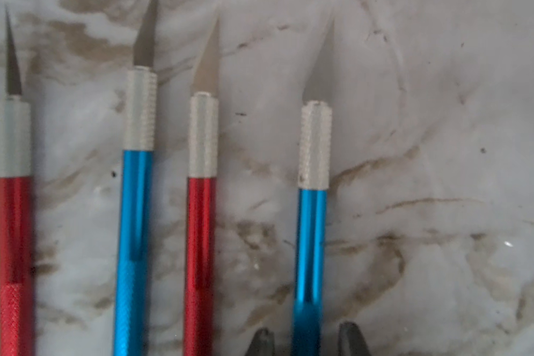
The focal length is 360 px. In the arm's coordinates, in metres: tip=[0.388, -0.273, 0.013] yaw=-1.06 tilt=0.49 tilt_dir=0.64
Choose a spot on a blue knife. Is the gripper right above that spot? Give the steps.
Blue knife: at (314, 231)
Spot straight below the gripper: (300, 346)
Error right in the picture ≈ 0.004 m
Error up in the picture ≈ 0.029 m
Picture right, in the arm's axes = (cos(yaw), sin(yaw)) = (cos(-1.06), sin(-1.06)) = (0.489, -0.872)
Picture up, in the arm's axes = (-sin(yaw), cos(yaw)) = (0.872, 0.489)
Move = error right × picture right + error up × picture up = 0.004 × (0.489, -0.872) + 0.029 × (0.872, 0.489) = (0.027, 0.011) m
Goal = tip + move = (0.388, -0.273) + (0.027, 0.011) = (0.415, -0.262) m
Length of the move = √(0.027² + 0.011²) = 0.029 m
Lined up (within 0.02 m)? 0.029 ≥ 0.02, so no
